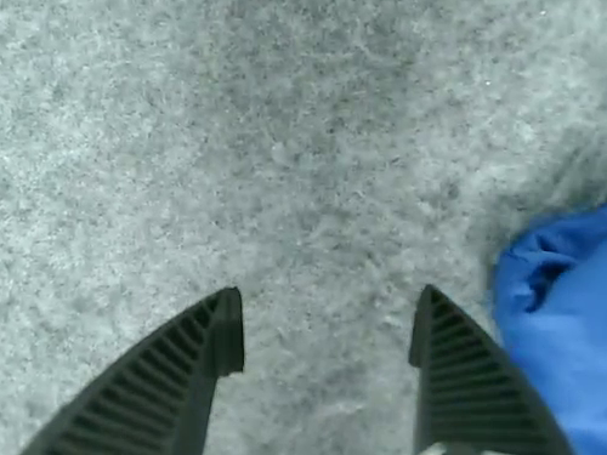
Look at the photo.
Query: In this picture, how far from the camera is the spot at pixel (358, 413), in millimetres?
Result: 197 mm or so.
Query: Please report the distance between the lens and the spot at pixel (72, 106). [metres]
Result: Roughly 0.170 m.
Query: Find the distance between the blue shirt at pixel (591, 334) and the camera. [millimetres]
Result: The blue shirt at pixel (591, 334) sits about 167 mm away.
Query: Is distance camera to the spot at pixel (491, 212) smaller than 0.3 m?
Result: yes
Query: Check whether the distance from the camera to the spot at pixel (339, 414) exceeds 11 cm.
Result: yes
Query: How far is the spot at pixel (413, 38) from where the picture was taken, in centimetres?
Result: It's 17.2 cm away.
